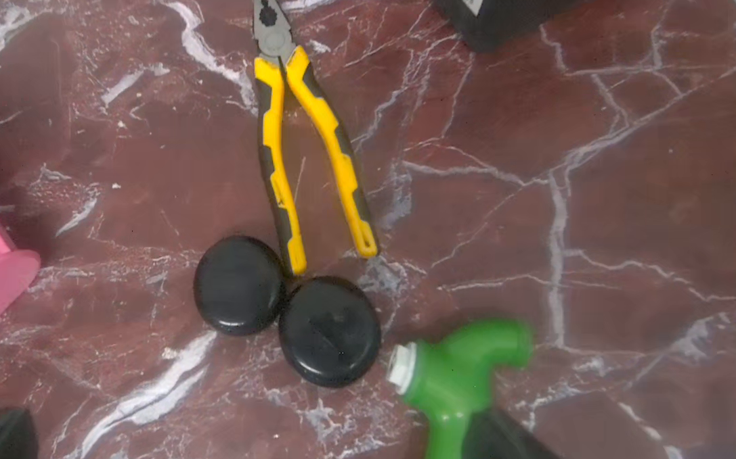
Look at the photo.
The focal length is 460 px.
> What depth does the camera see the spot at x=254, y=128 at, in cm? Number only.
27.1
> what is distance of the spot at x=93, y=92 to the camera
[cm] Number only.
26.7
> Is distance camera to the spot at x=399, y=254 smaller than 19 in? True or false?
true
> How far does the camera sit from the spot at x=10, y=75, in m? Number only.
0.265
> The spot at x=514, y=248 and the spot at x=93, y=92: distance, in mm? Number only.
271
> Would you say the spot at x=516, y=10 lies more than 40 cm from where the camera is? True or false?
false
